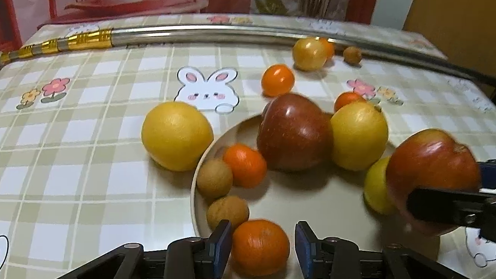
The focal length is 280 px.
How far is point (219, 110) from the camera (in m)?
0.282
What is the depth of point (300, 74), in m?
0.349
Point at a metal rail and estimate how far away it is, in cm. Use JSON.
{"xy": [230, 35], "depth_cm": 37.1}
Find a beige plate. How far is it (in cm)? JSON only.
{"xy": [320, 206], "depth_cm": 21.6}
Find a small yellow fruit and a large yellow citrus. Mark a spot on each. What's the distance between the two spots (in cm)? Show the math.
Small yellow fruit: at (375, 187), depth ≈ 20.2 cm
Large yellow citrus: at (177, 135), depth ≈ 19.4 cm
Difference across the image ≈ 15.2 cm
Depth difference = 20.2 - 19.4 = 0.8 cm
Total distance = √(difference across the image² + depth difference²) = √(15.2² + 0.8²) = 15.2 cm
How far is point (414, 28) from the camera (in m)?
0.604
